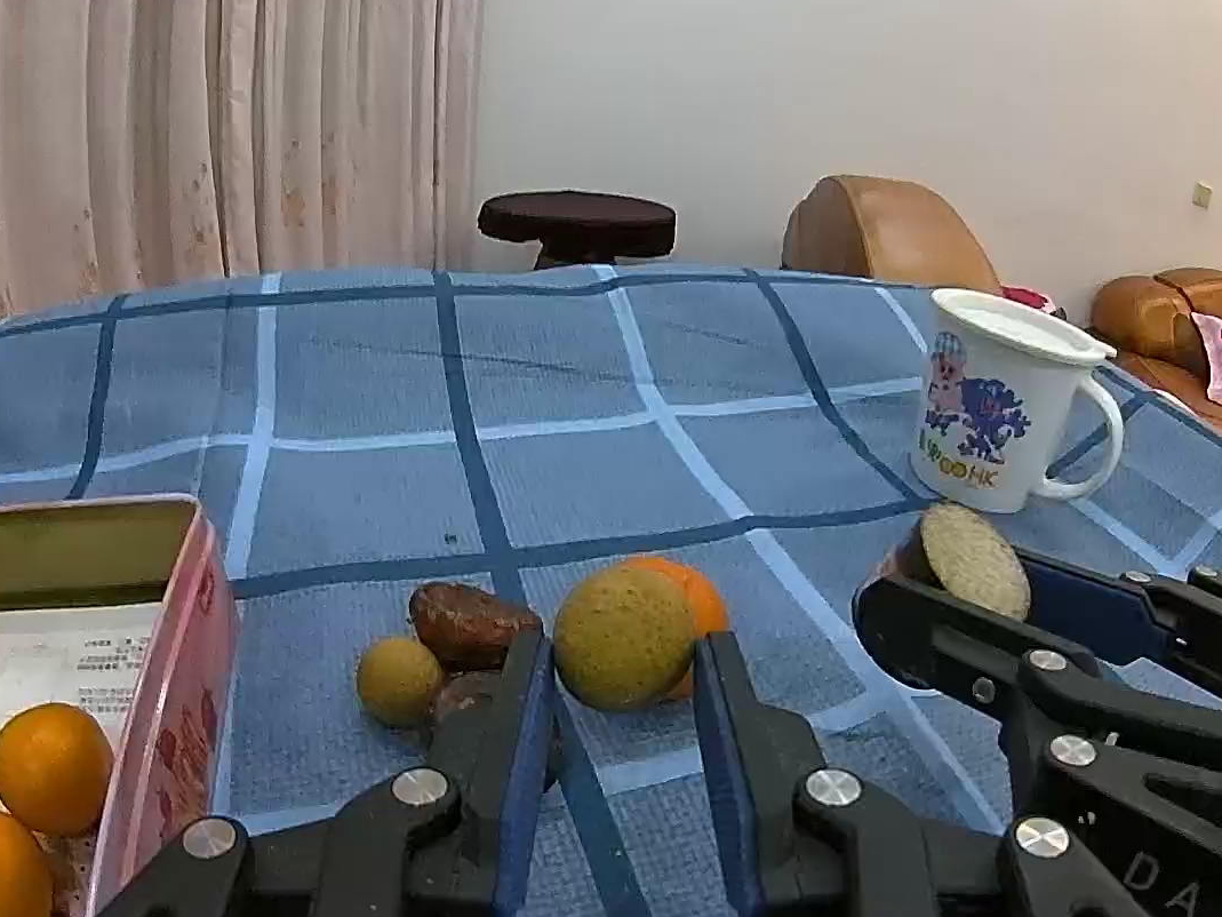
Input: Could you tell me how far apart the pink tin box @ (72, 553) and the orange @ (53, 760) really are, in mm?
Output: Roughly 100 mm in a straight line.
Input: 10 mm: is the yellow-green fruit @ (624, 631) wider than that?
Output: Yes
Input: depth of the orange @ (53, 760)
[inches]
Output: Estimated at 4.8 in.
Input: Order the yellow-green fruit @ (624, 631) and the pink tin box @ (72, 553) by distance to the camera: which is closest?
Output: the yellow-green fruit
